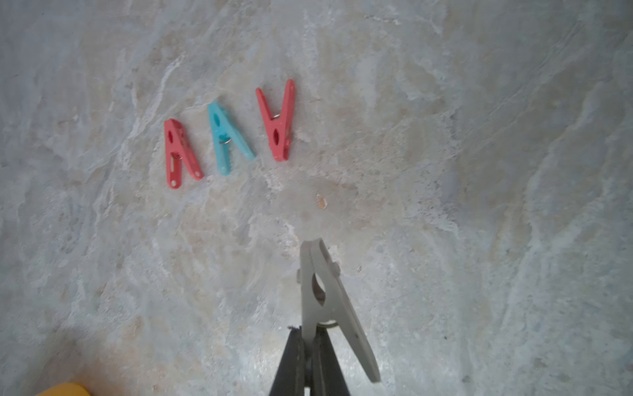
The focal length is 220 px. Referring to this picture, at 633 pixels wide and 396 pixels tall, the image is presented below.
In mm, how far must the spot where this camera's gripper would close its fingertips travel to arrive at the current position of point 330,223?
86

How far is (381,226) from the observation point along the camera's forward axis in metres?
0.158

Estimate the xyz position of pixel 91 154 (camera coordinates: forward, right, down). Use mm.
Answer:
(237, -230, -55)

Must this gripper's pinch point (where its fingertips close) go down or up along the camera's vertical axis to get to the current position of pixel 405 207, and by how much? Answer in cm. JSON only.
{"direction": "up", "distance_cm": 5.2}

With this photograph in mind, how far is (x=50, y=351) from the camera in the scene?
0.267 m

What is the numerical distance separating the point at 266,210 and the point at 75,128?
0.242 metres

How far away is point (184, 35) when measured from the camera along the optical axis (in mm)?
201

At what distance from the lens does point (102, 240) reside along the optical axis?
23.5cm

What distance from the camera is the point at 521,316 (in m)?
0.137

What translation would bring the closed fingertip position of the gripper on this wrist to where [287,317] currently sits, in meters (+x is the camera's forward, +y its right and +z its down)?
(0.085, -0.016, 0.031)

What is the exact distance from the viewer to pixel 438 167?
0.147 metres

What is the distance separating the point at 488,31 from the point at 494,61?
0.018 meters

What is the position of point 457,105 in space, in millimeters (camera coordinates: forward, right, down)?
(144, 98, -63)

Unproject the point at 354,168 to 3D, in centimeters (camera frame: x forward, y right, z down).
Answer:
(16.3, 3.5, -2.8)

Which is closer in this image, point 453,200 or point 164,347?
point 453,200

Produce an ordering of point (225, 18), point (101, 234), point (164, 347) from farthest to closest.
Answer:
point (101, 234), point (164, 347), point (225, 18)

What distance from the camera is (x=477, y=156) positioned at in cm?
14.1

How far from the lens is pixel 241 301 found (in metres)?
0.191

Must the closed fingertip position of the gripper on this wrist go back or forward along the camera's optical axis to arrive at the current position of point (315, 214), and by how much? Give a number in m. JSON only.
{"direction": "forward", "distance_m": 0.076}

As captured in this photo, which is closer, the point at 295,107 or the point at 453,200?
the point at 453,200

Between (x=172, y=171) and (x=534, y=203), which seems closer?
(x=534, y=203)

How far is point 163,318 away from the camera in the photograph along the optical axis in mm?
215

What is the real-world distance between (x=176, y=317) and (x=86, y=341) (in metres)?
0.135

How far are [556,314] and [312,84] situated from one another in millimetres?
210

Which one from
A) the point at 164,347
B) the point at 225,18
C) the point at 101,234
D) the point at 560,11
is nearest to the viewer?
the point at 560,11

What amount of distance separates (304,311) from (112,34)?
315 millimetres

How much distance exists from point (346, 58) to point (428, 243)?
0.446 ft
